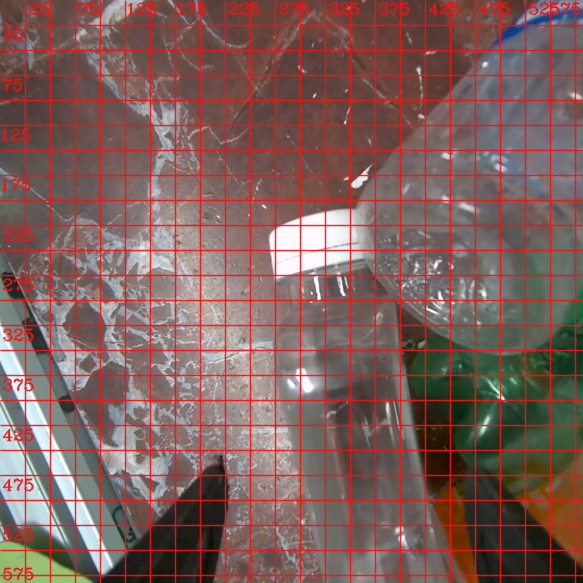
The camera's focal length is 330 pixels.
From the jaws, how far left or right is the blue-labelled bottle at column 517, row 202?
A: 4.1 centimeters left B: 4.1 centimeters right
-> B
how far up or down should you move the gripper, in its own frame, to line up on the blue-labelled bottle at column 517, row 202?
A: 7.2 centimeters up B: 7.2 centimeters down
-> A
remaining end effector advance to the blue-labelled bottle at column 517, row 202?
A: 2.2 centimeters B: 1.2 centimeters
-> B
